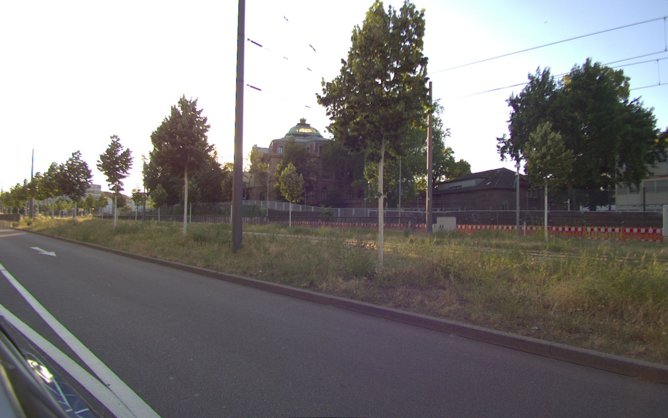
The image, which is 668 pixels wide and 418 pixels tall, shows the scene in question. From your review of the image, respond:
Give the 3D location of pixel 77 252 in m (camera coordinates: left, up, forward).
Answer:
(9.87, -1.69, 13.61)

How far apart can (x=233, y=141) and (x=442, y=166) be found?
70.4 meters

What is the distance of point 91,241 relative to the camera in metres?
17.1

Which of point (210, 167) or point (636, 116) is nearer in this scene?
point (210, 167)

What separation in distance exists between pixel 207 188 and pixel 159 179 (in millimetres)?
13092

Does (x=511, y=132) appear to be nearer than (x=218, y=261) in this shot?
No

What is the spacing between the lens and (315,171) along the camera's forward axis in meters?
69.1

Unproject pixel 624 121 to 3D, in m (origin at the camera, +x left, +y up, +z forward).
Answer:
(-25.25, 7.20, 29.62)

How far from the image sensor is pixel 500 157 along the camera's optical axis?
42645mm

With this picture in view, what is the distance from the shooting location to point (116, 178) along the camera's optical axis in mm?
21128

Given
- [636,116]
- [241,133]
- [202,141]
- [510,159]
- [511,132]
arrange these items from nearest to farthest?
[241,133]
[202,141]
[636,116]
[511,132]
[510,159]

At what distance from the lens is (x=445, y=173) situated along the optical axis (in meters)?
74.7

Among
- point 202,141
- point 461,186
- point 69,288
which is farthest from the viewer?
point 461,186

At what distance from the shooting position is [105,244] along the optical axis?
1559 cm

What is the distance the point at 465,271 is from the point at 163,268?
7.85 metres

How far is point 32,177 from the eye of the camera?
1625 inches

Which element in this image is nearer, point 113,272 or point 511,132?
point 113,272

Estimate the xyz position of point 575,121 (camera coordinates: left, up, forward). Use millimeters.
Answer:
(-21708, 7352, 30497)

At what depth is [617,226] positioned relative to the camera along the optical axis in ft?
90.4

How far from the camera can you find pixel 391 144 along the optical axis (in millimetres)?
8270

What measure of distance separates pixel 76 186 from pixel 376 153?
95.5 ft

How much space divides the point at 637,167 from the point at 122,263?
39264mm

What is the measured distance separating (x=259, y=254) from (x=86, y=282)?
167 inches
